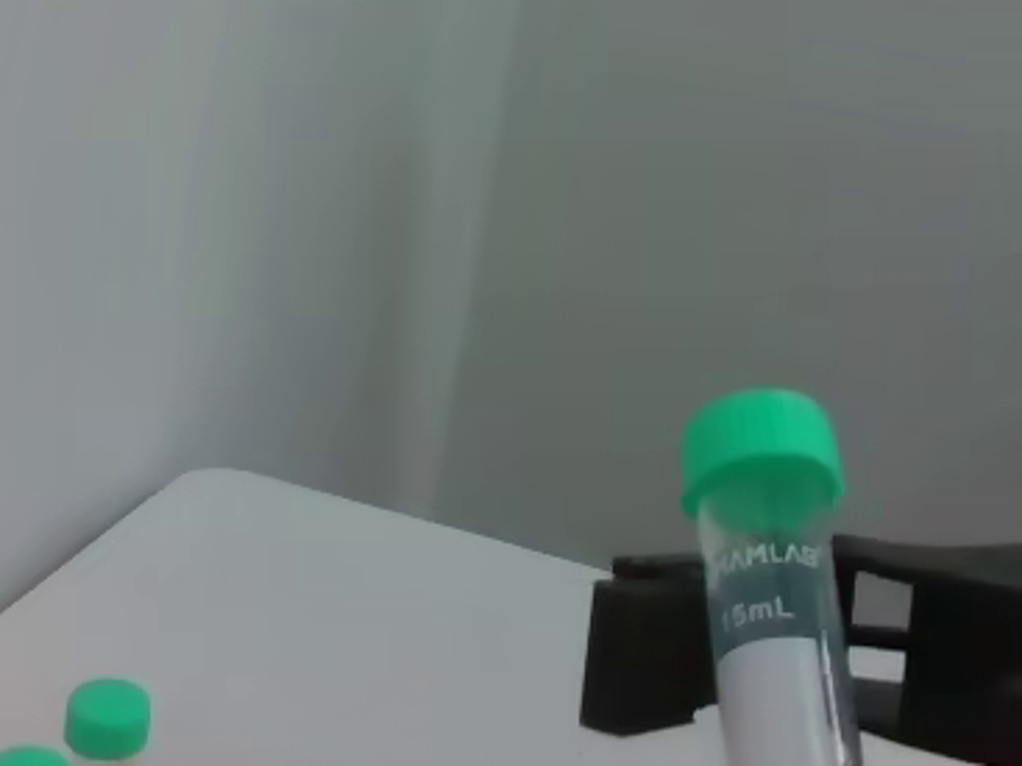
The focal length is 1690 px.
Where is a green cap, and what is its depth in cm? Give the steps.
Location: (107, 711)
Edges: (68, 720), (148, 720)
Size in pixels = 148 - 68 = 80 px
Actual size ~ 2.3 cm
Depth = focal length * actual size / size in pixels = 1690 * 2.3 / 80 = 48.6 cm
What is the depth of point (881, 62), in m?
1.110
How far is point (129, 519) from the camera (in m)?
0.800
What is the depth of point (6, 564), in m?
0.715
